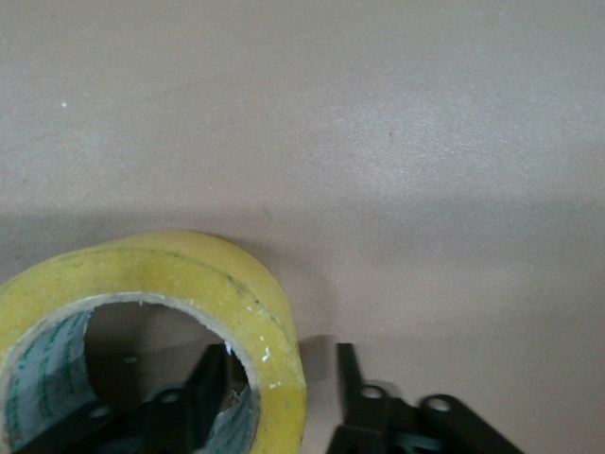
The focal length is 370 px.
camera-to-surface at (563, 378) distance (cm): 17
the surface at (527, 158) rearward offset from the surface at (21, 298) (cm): 5
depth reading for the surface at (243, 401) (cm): 16
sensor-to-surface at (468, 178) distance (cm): 16
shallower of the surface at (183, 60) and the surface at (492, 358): surface at (183, 60)
